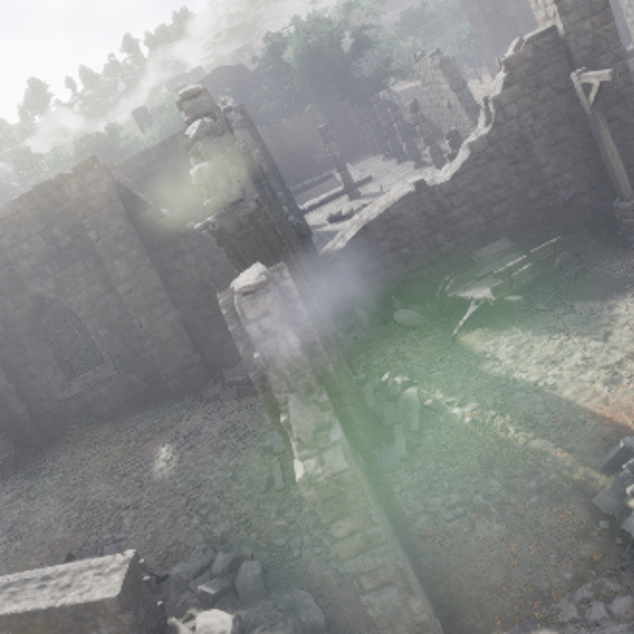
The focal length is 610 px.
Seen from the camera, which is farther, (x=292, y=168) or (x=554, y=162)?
(x=292, y=168)

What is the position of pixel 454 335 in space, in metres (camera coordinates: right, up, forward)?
(3.18, -0.32, 15.33)

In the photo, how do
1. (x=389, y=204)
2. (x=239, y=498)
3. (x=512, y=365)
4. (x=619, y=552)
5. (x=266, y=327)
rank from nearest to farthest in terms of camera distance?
(x=266, y=327) → (x=619, y=552) → (x=239, y=498) → (x=512, y=365) → (x=389, y=204)

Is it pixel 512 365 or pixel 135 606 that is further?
pixel 512 365

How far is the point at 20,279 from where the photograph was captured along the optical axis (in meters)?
17.3

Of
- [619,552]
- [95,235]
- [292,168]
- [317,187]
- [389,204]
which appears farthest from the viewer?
[292,168]

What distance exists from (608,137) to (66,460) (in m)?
16.4

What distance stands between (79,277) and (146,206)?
9.65 feet

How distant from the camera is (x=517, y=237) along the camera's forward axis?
1845cm

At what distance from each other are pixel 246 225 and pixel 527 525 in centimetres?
623

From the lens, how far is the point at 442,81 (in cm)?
2869

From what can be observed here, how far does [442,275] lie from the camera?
18550mm

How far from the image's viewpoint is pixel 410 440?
12.4 m

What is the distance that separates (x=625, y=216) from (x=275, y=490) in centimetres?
1129

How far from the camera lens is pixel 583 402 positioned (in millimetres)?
11845

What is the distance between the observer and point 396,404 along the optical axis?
43.8 ft

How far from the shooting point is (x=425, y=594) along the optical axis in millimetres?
8938

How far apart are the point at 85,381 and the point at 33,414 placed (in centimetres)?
195

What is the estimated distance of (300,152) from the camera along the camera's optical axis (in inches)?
1783

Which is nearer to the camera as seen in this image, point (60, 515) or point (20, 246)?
point (60, 515)

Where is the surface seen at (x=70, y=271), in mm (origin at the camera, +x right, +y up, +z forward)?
(-7299, 1362, 17344)

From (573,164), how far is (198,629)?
49.6 feet

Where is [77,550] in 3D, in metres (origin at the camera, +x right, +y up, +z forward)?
(-4.91, -4.65, 12.73)
